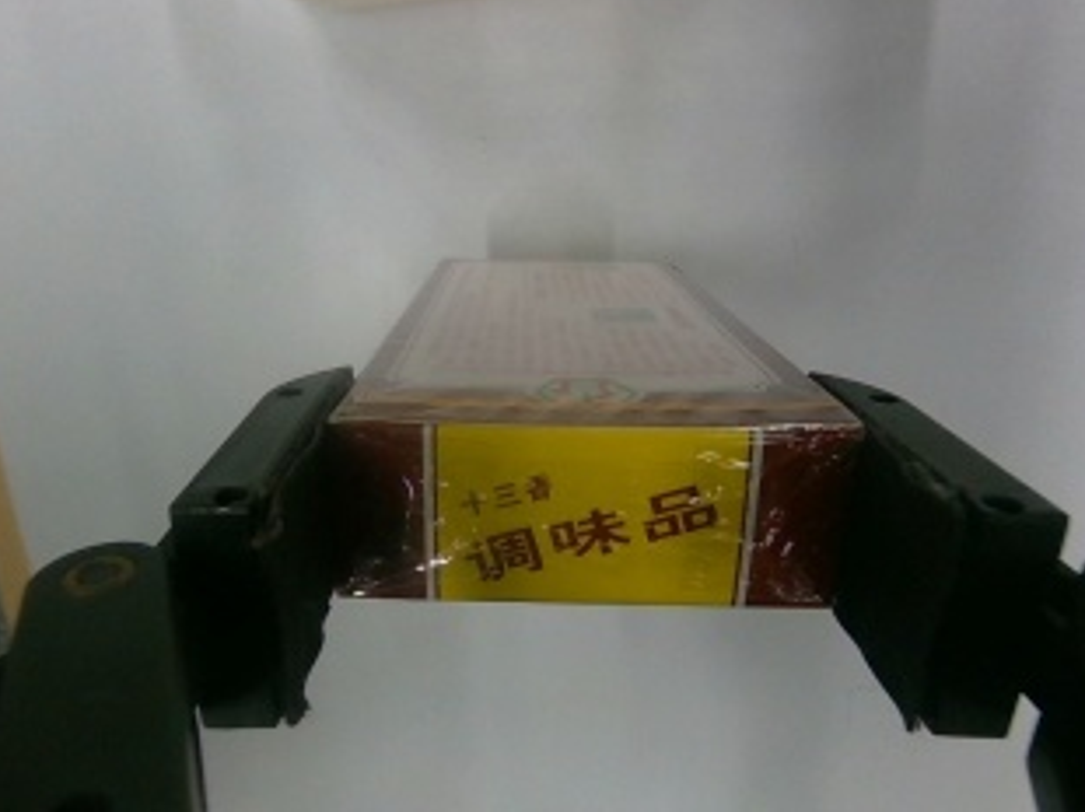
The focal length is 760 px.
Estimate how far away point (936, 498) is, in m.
0.07
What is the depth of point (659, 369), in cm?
10.2
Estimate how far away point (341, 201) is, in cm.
22.5
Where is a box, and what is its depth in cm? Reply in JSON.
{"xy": [596, 453], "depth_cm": 7.9}
